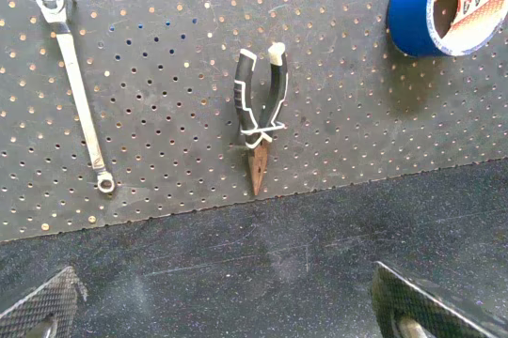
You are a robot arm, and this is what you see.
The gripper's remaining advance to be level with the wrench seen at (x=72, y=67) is 21.1cm.
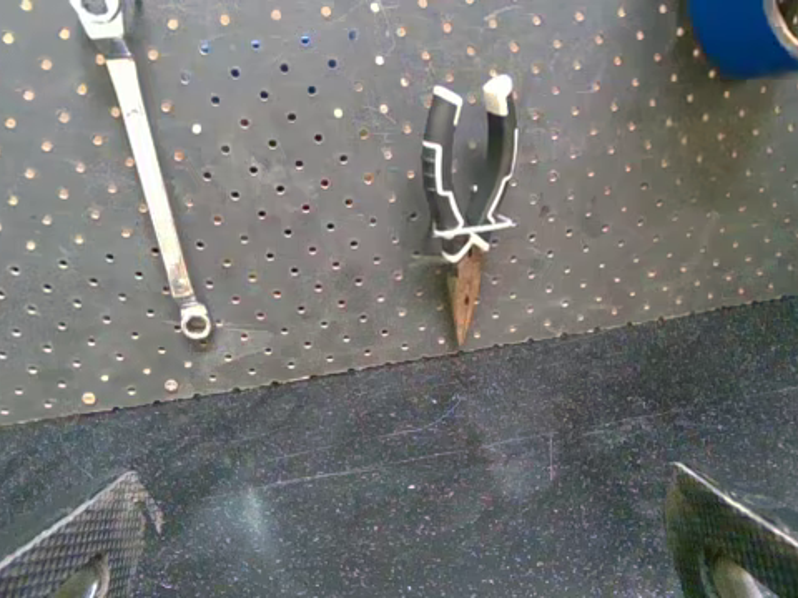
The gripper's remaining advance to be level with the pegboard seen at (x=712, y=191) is 29.9cm.
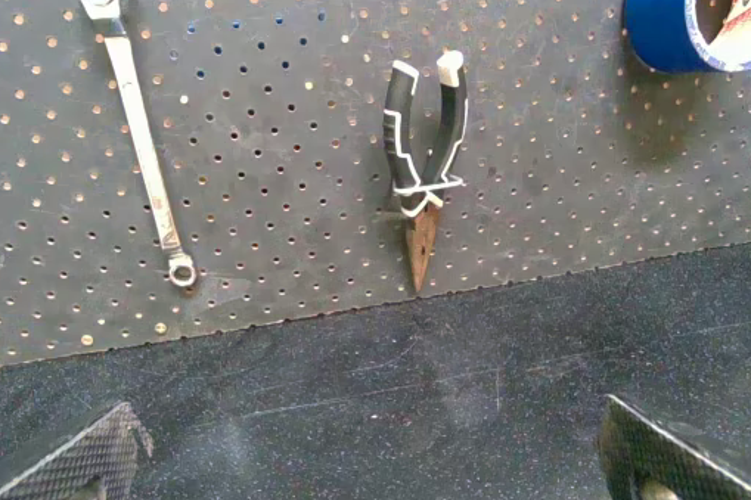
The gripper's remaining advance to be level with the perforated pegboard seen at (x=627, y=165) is 29.7cm.
